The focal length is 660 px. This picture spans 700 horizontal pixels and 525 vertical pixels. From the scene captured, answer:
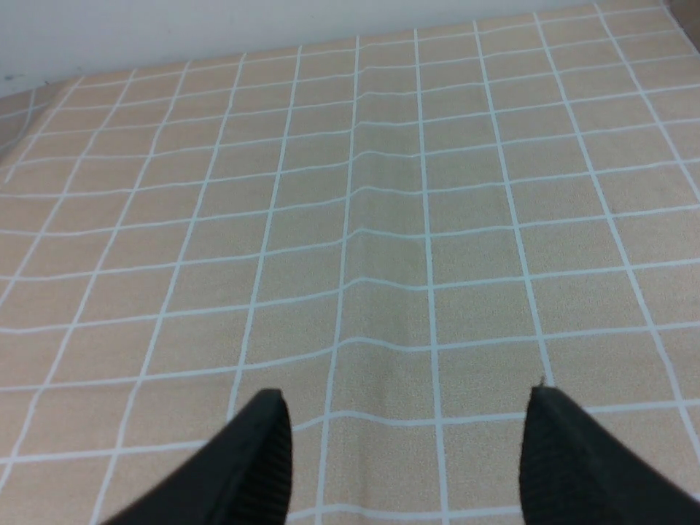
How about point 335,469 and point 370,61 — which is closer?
point 335,469

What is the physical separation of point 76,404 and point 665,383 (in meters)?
0.246

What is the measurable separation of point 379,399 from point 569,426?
17.5 centimetres

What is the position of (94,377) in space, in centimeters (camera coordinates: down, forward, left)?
(5.1, 30.2, 11.3)

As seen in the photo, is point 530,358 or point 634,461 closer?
point 634,461

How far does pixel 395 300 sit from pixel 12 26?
405mm

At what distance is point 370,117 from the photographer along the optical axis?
0.438 m

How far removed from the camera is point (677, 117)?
1.258 ft

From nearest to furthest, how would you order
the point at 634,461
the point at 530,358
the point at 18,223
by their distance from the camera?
the point at 634,461, the point at 530,358, the point at 18,223

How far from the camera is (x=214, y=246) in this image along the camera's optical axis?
361 millimetres

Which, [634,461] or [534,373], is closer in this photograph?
[634,461]

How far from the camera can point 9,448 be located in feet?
0.914

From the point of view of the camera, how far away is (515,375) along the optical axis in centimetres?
26.9

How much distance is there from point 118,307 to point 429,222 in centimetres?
16.4

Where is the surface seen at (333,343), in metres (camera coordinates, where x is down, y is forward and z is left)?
(0.036, 0.295, 0.007)

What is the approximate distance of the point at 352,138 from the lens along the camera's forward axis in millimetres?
421

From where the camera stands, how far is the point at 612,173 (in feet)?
1.171

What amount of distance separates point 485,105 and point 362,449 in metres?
0.262

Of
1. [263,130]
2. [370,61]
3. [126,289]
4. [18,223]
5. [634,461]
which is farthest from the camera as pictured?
[370,61]

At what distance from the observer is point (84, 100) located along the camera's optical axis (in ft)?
1.677

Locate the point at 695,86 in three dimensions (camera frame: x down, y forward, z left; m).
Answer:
(-0.110, 0.402, -0.216)

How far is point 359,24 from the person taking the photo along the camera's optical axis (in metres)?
0.533

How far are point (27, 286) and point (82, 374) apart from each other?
79 millimetres
